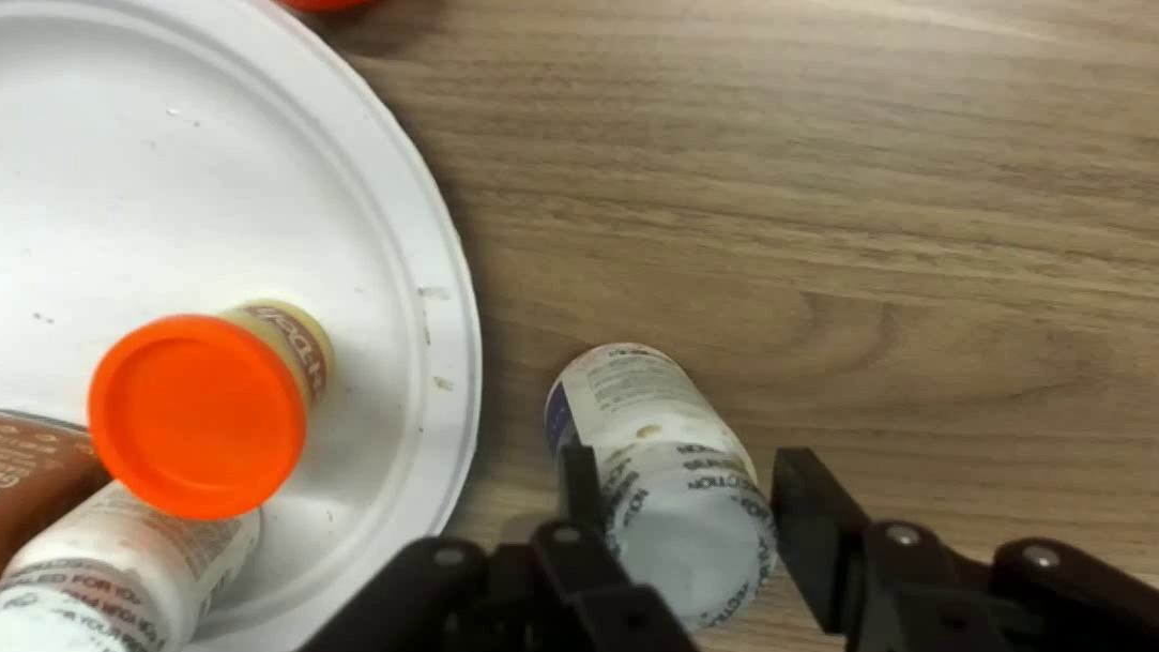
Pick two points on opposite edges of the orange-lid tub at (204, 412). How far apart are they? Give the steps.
Actual size ≈ 5.1 cm
Edge pixels: (198, 315), (233, 519)
Size in the image = √((233 - 198)² + (519 - 315)²) = 207 px
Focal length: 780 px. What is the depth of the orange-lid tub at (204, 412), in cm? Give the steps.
Distance from the camera = focal length · actual size / size in the image = 780 · 5.1 / 207 = 19.2 cm
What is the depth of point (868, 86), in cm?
21.6
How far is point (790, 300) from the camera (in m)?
0.235
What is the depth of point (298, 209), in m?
0.225
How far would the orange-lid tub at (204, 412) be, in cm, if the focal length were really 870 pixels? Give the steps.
Distance from the camera = focal length · actual size / size in the image = 870 · 5.1 / 207 = 21.4 cm
